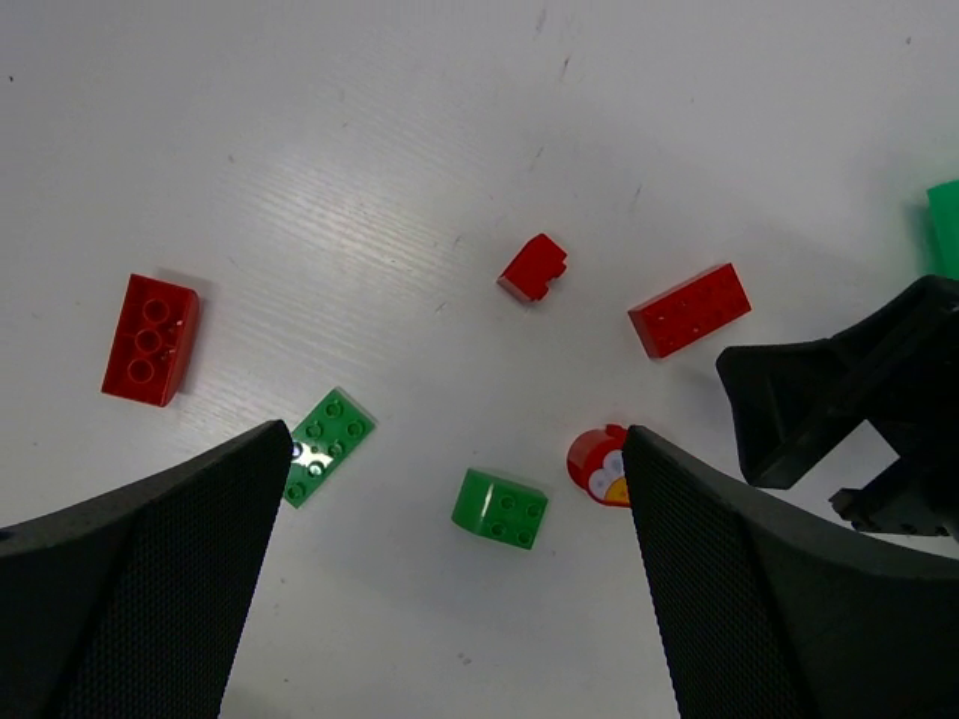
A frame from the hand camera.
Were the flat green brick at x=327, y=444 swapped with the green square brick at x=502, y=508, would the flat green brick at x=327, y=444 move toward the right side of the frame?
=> yes
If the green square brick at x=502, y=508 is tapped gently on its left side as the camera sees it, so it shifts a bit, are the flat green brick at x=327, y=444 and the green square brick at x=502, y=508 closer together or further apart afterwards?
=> further apart
